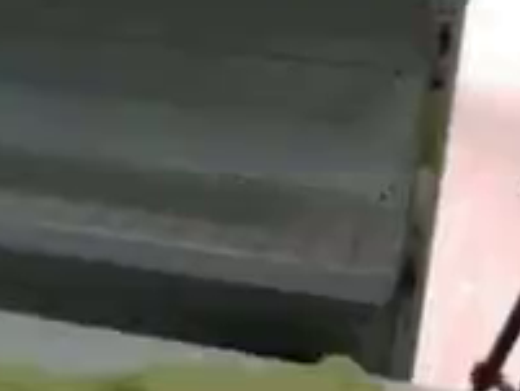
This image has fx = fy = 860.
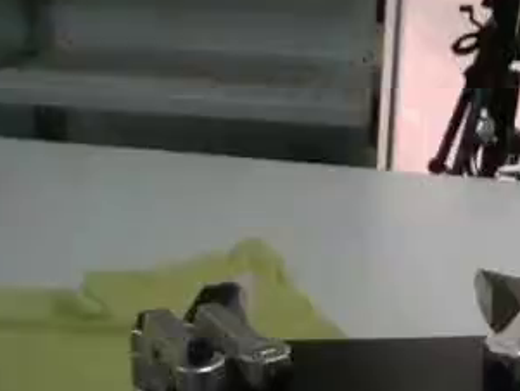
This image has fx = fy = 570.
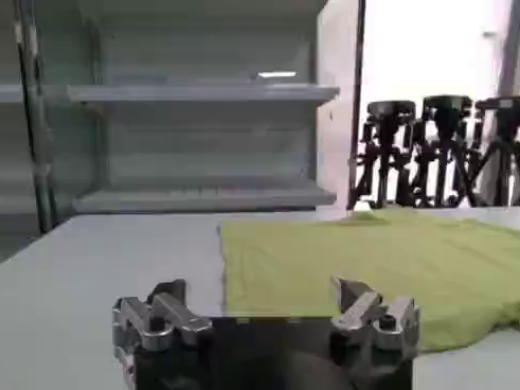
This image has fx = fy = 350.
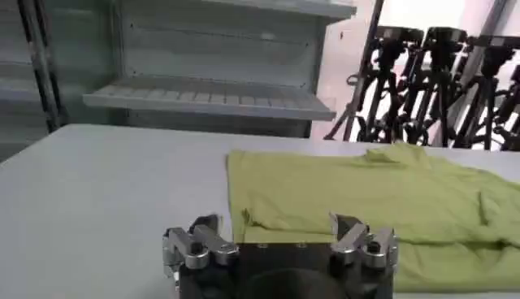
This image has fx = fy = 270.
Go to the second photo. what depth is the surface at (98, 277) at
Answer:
Approx. 0.49 m.
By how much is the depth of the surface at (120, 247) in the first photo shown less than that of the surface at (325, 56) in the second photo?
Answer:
0.34 m.
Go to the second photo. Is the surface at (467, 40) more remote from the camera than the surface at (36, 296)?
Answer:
Yes.
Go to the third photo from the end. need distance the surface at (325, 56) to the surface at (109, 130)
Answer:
Approx. 0.63 m.
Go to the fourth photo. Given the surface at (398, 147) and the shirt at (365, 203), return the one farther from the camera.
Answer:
The surface at (398, 147).
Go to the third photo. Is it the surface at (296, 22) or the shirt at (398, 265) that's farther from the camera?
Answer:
The surface at (296, 22).
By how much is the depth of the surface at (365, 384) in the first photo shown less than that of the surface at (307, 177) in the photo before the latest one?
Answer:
1.00 m.
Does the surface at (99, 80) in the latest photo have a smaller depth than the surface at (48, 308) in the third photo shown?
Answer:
No.
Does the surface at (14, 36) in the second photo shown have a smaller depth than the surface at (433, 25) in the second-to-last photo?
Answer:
Yes.
